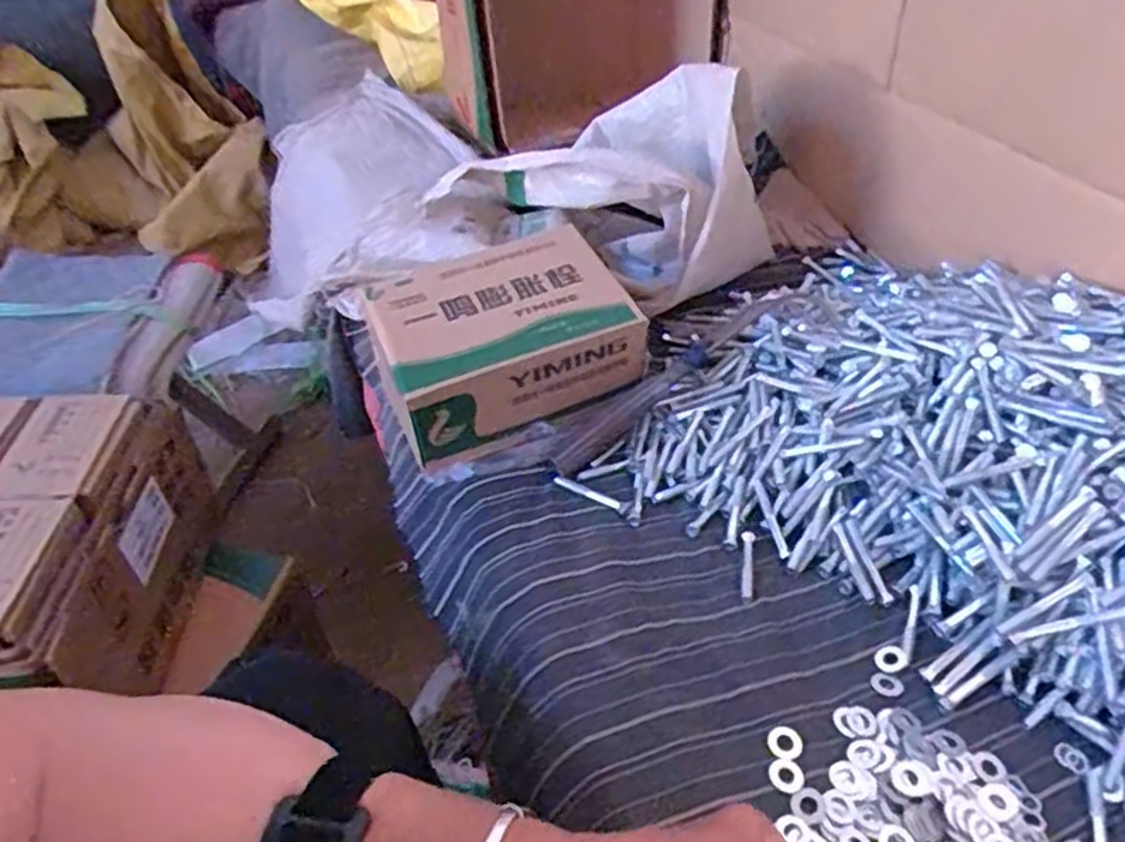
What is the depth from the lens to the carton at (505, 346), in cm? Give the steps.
Edges: (387, 397), (637, 304)
Real span across the view ≈ 20.1 cm
Apparent span = sqrt((637 - 387)^2 + (397 - 304)^2) = 267 px
Focal length ≈ 790 px
Depth = focal length * real span / apparent span = 790 * 20.1 / 267 = 59.5 cm
